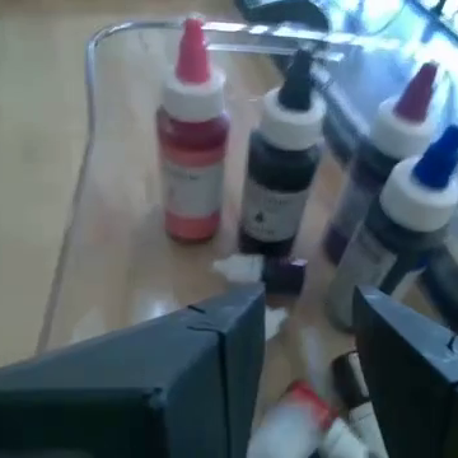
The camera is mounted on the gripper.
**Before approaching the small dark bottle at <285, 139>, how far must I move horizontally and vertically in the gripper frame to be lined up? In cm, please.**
The gripper should go 1 centimeter left and 3 centimeters up.

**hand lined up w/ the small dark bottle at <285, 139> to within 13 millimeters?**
Nope

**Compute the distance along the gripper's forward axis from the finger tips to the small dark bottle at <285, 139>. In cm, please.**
8 centimeters ahead.

